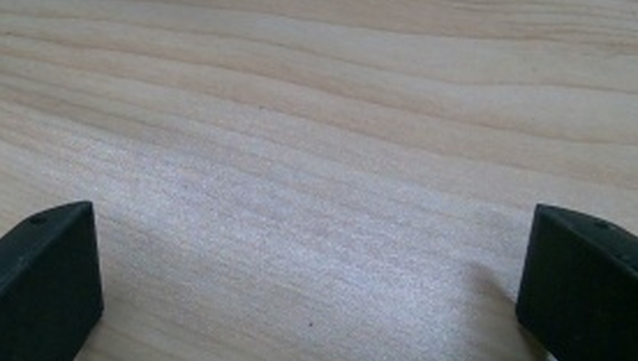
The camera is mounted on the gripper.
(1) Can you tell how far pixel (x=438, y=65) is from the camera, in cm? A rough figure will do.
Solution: ~10 centimeters.
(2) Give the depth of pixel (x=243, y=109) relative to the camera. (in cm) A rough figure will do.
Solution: ~9 centimeters.
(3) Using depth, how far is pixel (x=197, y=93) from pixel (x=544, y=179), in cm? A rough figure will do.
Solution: ~6 centimeters.
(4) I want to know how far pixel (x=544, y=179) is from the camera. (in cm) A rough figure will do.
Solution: ~9 centimeters.
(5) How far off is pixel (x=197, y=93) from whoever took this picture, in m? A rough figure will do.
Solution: ~0.09 meters.
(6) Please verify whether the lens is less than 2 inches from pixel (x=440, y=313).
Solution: No.
